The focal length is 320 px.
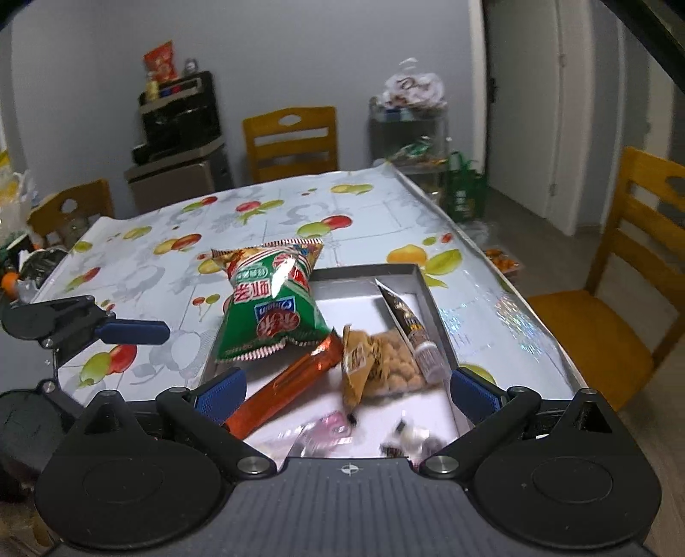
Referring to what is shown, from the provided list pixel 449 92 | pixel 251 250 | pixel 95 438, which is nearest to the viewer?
pixel 95 438

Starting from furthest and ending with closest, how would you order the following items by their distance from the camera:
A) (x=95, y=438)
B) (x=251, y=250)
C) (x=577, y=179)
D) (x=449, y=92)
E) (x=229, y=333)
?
(x=577, y=179)
(x=449, y=92)
(x=251, y=250)
(x=229, y=333)
(x=95, y=438)

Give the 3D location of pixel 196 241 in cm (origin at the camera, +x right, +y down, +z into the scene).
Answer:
(-27.6, -9.5, 52.6)

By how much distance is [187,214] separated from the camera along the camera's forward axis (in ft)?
2.128

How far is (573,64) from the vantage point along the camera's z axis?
1.293 metres

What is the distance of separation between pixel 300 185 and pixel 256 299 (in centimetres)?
51.5

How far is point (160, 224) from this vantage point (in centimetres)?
63.0

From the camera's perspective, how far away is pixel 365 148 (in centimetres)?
149.6

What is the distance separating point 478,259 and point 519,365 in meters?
0.145

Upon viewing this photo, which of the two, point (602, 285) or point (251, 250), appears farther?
point (602, 285)

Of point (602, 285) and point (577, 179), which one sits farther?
point (577, 179)

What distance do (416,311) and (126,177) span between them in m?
1.394

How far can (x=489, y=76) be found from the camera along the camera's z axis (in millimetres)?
2084

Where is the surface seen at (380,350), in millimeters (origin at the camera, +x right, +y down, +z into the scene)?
(22, 41, 228)

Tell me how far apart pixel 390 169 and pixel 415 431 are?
1.952 feet

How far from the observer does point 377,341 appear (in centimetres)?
22.9

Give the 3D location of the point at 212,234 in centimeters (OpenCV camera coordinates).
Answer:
(-25.0, -10.9, 54.0)

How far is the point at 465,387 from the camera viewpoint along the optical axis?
0.117 meters

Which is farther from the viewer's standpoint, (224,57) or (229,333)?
(224,57)

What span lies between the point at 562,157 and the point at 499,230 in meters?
0.770

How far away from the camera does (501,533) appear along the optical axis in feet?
0.118

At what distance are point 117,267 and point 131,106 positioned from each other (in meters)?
1.315

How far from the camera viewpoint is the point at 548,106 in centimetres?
168.7
